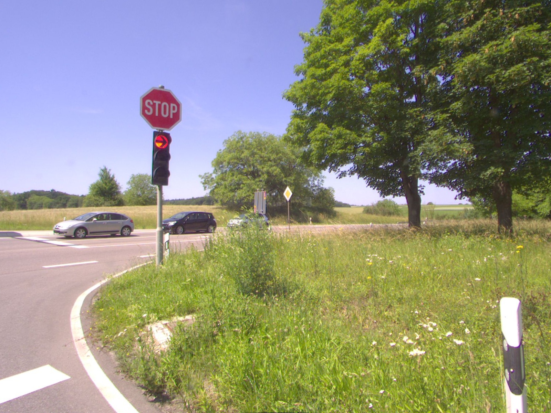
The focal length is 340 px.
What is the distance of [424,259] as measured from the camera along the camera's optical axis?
287 inches

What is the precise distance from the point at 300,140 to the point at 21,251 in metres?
12.2

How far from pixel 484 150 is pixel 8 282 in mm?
13948

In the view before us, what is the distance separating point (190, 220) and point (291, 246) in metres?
17.3

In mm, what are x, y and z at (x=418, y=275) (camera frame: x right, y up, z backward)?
(2631, -1217, -6143)

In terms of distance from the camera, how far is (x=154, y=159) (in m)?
7.36

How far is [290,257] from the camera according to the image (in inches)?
315

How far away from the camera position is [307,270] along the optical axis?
272 inches

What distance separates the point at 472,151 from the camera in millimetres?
11127

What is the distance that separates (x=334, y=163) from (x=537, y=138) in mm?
8279

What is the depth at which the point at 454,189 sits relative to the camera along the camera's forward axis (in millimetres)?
16978

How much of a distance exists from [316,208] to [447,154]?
50725mm

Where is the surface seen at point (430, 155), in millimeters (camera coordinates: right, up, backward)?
(5402, 1701, -11765)

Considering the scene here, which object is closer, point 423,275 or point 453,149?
point 423,275

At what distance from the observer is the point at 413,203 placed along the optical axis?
1554 centimetres

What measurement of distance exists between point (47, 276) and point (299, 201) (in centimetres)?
5210

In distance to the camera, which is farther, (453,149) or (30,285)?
(453,149)

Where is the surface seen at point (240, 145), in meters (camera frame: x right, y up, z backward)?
(-5.10, 8.63, -49.88)

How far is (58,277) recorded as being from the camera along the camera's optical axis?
325 inches

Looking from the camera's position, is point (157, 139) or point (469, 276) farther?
point (157, 139)

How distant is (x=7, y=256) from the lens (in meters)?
11.6

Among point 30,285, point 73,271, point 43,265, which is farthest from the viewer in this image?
point 43,265

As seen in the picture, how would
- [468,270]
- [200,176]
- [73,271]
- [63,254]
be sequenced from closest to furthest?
1. [468,270]
2. [73,271]
3. [63,254]
4. [200,176]
